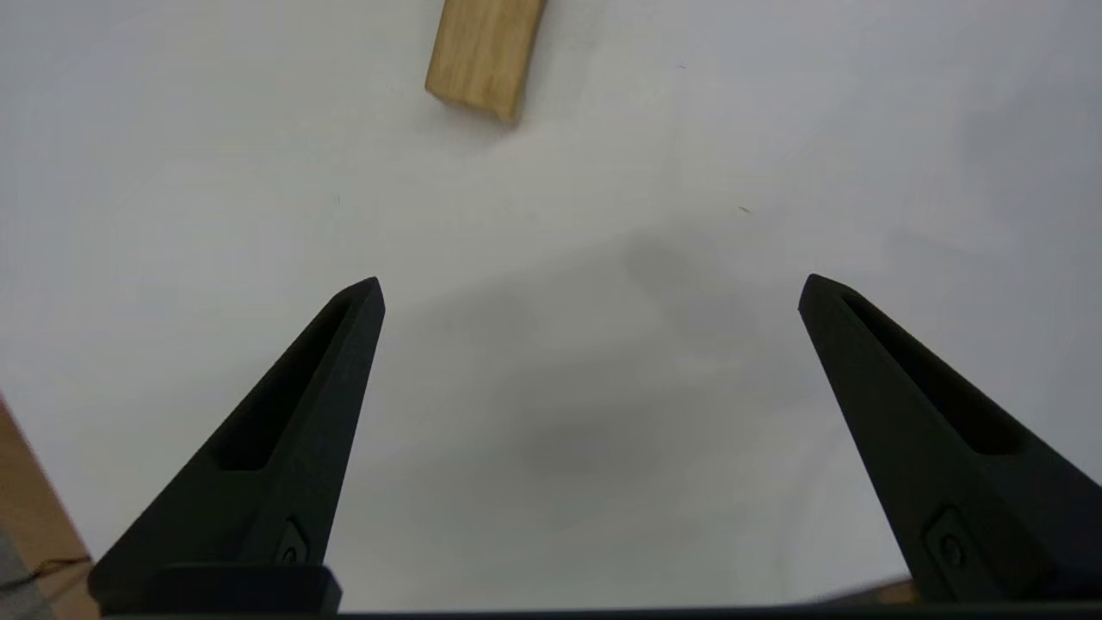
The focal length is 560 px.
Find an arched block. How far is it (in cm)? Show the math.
Pixel: (484, 55)
Edges: (435, 40), (529, 62)
Size in pixels = sqrt((529 - 435)**2 + (62 - 40)**2) = 97 px
Physical size ~ 2.9 cm
Depth = focal length * physical size / size in pixels = 560 * 2.9 / 97 = 16.7 cm
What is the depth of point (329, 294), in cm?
21.4
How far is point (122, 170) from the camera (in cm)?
20.6
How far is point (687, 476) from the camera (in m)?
0.227
